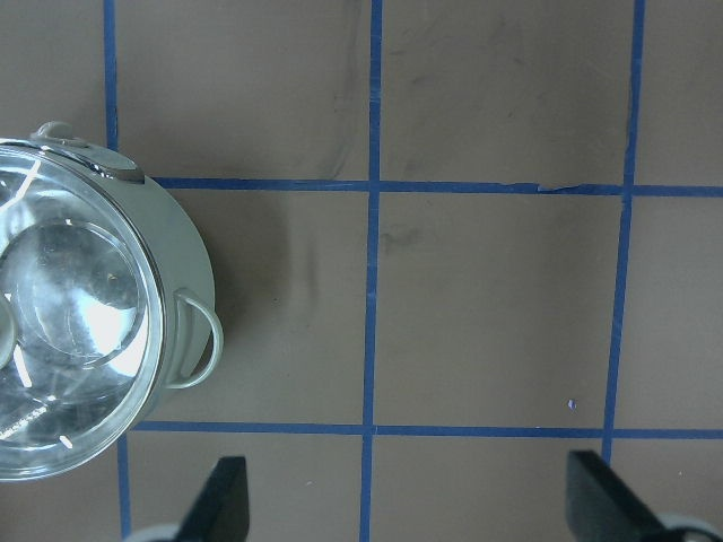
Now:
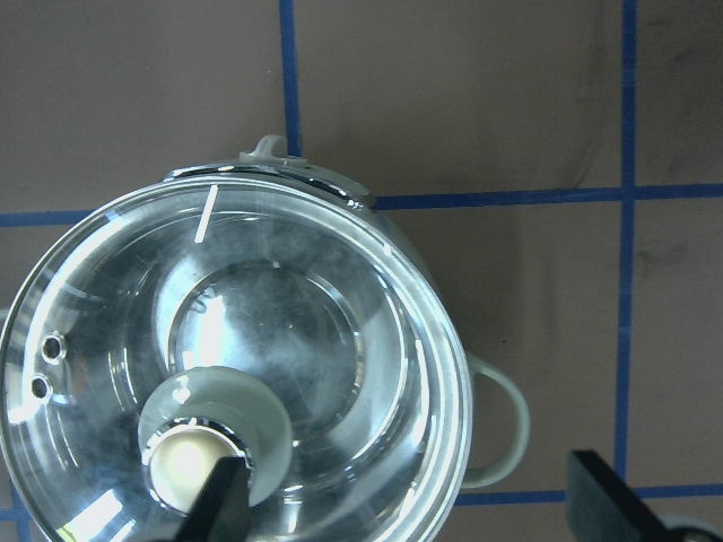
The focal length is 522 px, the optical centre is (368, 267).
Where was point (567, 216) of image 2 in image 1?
[326, 201]
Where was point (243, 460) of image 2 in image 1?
out of view
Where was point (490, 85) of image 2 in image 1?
[266, 95]
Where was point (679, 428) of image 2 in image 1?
[417, 379]
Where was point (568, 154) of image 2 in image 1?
[327, 152]
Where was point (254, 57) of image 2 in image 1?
[83, 63]
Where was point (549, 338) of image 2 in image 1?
[312, 298]
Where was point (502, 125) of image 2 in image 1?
[274, 127]
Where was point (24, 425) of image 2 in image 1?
out of view
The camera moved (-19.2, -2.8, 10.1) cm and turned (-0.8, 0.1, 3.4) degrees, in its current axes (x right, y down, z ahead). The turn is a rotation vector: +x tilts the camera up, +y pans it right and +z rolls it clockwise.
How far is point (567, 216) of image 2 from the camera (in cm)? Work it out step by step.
Match in image 1: (326, 201)
Lens distortion: small
Without the rotation = (326, 201) rotated by (0.8, -0.1, -3.4) degrees = (321, 196)
Disparity in x = 321 - 567 = -246 px
Pixels from centre = 321 - 368 = -47 px
Depth = (focal length * move right - pixels from centre * move ahead) / disparity = (522 * (-19.2) - (-47) * 10.1) / (-246) = (-10022.4 - (-474.7)) / (-246) = -9547.7 / (-246) = 38.8 cm
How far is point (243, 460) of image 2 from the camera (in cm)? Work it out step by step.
Match in image 1: out of view, so can't triangulate
Depth ≈ 13.5 cm
